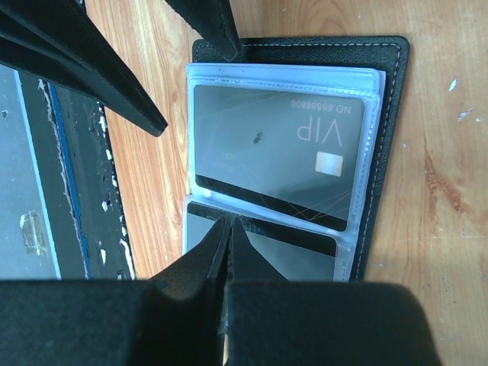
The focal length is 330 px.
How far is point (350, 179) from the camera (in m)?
0.128
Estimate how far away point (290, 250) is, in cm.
14.6
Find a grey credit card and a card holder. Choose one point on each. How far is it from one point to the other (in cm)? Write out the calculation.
Grey credit card: at (277, 137), depth ≈ 14.3 cm
Card holder: at (374, 52), depth ≈ 11.9 cm
Difference across the image ≈ 4.3 cm
Depth difference = 14.3 − 11.9 = 2.4 cm
Straight-line distance = √(difference across the image² + depth difference²) = √(4.3² + 2.4²) = 4.9 cm
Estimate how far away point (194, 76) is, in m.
0.162
